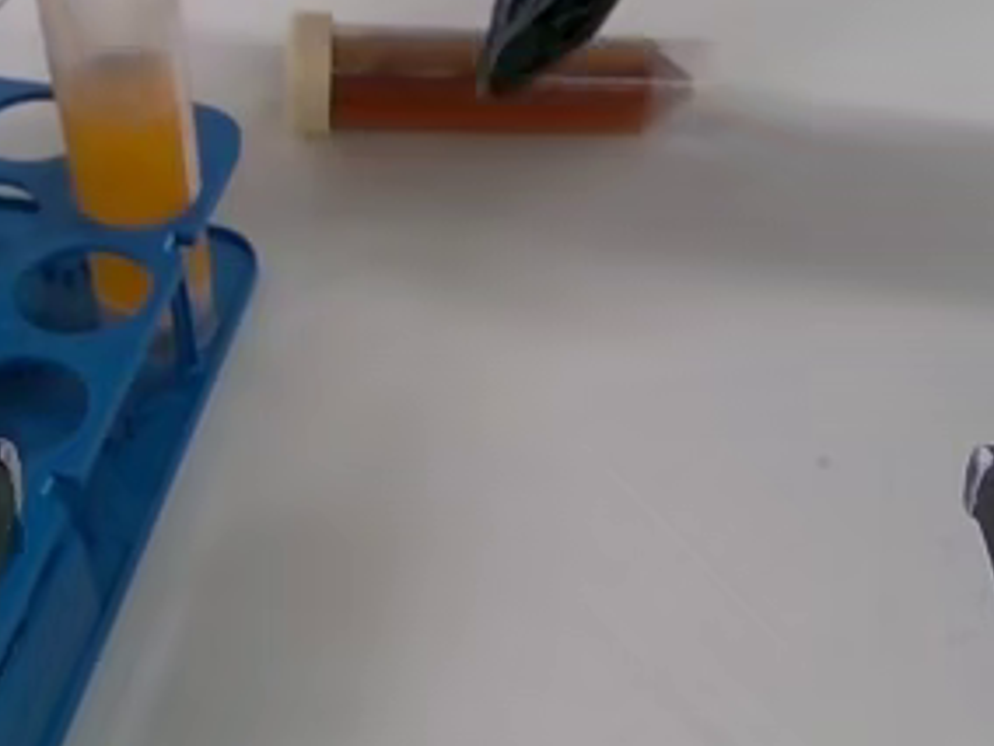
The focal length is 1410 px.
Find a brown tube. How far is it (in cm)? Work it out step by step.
Pixel: (351, 78)
Opposite edges: (288, 75), (684, 75)
Apparent span = 684 - 288 = 396 px
Actual span ~ 10.9 cm
Depth = focal length * actual span / apparent span = 1410 * 10.9 / 396 = 38.8 cm
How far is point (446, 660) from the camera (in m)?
0.278
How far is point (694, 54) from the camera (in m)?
0.437
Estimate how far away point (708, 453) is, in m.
0.318
